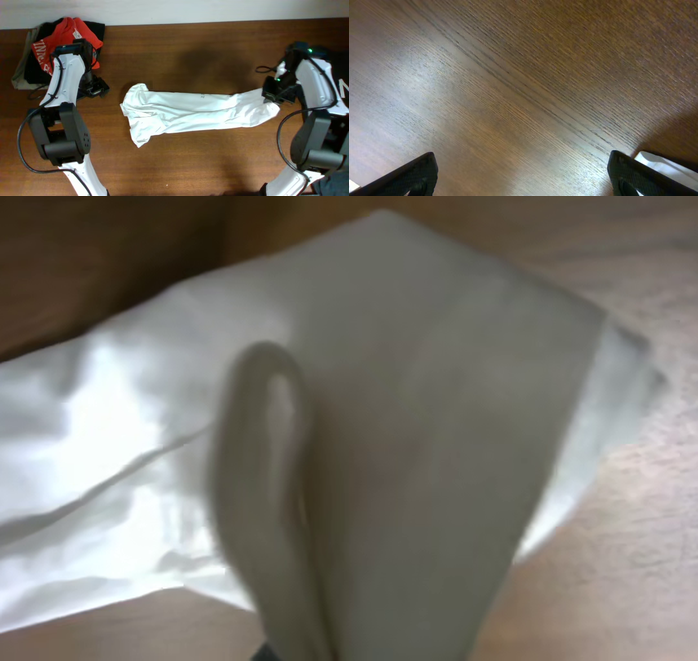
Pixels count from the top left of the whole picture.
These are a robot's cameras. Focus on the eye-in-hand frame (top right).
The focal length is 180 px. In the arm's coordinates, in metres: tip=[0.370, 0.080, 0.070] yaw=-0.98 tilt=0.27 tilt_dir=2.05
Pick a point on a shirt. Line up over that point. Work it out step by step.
Shirt: at (671, 163)
Spot straight below the gripper: (545, 101)
Offset right in the image ≈ 0.114 m
Offset up in the image ≈ -0.044 m
Image right, in the arm's axes = (cos(yaw), sin(yaw)) = (cos(-0.98), sin(-0.98)) = (0.557, -0.830)
Image up, in the arm's axes = (-sin(yaw), cos(yaw)) = (0.830, 0.557)
Move = offset right × image right + offset up × image up = 0.114 × (0.557, -0.830) + (-0.044) × (0.830, 0.557) = (0.027, -0.119) m
Target = tip + move = (0.370, 0.080) + (0.027, -0.119) = (0.397, -0.039) m
Distance to move = √(0.027² + (-0.119)²) = 0.122 m
Lined up to begin with (within 0.02 m)? 0.122 ≥ 0.02, so no
